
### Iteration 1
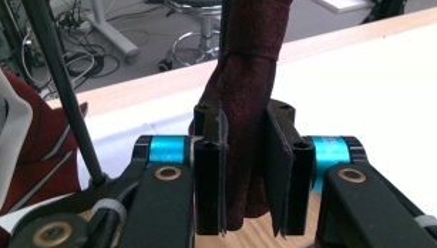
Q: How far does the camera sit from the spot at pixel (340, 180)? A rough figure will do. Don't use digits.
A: seven centimetres

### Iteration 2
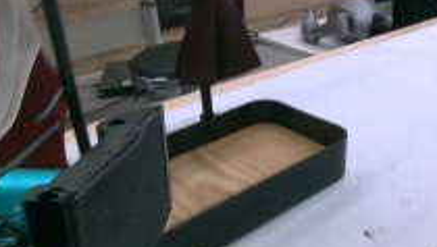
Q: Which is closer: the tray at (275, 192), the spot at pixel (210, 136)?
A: the tray at (275, 192)
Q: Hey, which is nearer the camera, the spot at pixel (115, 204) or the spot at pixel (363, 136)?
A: the spot at pixel (115, 204)
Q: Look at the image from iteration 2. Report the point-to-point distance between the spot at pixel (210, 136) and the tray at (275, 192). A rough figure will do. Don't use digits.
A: ten centimetres
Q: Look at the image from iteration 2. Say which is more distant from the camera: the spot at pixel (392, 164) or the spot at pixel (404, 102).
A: the spot at pixel (404, 102)
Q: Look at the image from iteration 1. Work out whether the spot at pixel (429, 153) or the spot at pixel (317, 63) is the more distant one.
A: the spot at pixel (317, 63)
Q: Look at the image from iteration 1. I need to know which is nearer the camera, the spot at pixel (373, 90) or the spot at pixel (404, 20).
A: the spot at pixel (373, 90)
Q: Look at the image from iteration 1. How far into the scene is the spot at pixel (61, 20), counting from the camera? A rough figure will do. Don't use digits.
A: one hundred seventy centimetres
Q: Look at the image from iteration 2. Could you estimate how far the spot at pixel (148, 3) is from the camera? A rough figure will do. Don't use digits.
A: two hundred centimetres
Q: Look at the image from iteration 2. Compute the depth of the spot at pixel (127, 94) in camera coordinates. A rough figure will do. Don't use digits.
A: two hundred twenty-eight centimetres
